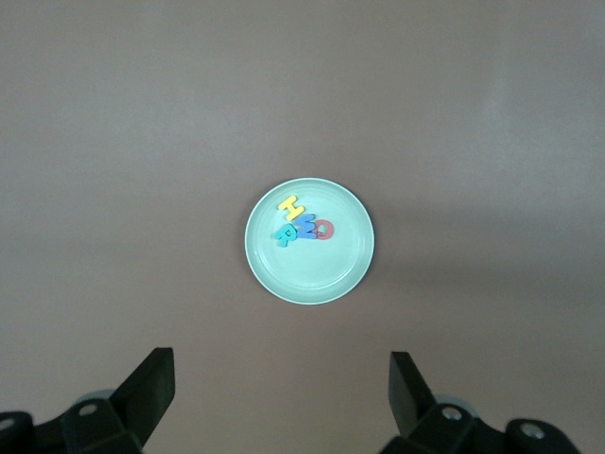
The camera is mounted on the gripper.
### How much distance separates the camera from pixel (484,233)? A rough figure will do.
59 centimetres

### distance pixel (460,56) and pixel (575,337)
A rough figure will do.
50 centimetres

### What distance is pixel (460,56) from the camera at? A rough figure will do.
54 centimetres

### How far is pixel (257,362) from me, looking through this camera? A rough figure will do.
63 centimetres

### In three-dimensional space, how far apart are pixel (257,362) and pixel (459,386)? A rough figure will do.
35 centimetres

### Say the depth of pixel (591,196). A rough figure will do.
58 centimetres

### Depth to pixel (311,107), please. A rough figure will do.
56 centimetres

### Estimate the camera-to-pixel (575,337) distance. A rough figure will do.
62 centimetres

